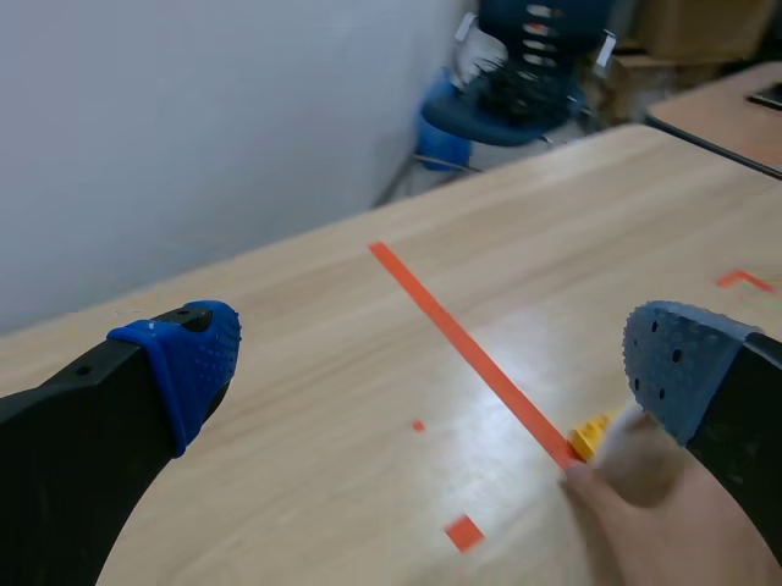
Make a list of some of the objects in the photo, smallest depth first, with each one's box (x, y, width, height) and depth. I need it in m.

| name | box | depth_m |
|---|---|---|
| blue office chair | [423, 0, 190, 146] | 1.446 |
| cardboard box | [634, 0, 142, 61] | 1.735 |
| cardboard box | [584, 55, 138, 71] | 1.902 |

